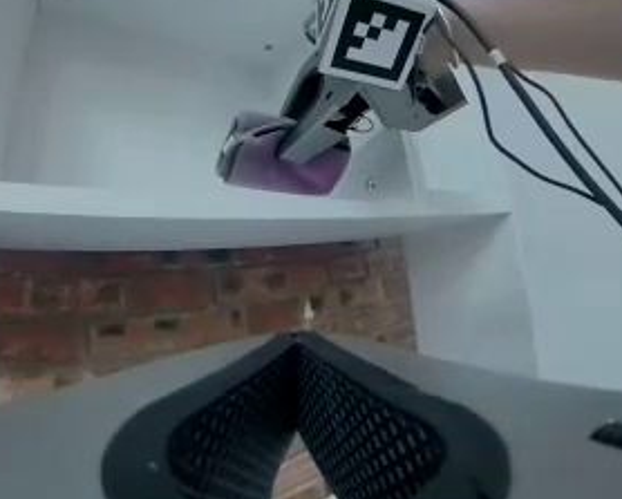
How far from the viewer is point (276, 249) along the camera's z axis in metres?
0.616

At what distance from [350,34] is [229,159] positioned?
6.47 inches

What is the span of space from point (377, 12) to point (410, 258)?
59.2 centimetres

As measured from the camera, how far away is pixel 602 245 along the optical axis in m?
0.646

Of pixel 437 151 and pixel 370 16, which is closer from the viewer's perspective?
pixel 370 16

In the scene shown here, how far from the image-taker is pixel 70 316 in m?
0.395

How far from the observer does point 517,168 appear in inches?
29.98

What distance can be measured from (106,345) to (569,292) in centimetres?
92.1

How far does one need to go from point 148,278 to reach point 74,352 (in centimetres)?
14.2

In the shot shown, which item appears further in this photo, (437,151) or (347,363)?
(437,151)

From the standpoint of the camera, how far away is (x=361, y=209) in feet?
0.959

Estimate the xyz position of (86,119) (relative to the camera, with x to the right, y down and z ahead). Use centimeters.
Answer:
(-28.7, -15.2, 35.5)

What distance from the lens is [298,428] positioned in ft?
0.377

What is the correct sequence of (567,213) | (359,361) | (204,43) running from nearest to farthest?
(359,361) → (204,43) → (567,213)

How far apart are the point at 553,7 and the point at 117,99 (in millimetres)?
490

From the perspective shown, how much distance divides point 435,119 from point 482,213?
239 millimetres

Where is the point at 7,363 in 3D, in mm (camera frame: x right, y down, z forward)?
(-365, 163, 338)

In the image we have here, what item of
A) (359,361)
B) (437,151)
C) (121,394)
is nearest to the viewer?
(121,394)

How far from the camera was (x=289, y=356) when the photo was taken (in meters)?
0.109

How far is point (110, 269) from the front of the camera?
0.432 m

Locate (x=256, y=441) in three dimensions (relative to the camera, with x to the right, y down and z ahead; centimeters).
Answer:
(-1.5, 5.6, 9.6)

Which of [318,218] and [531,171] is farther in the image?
[531,171]

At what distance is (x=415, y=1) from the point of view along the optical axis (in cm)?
16.3
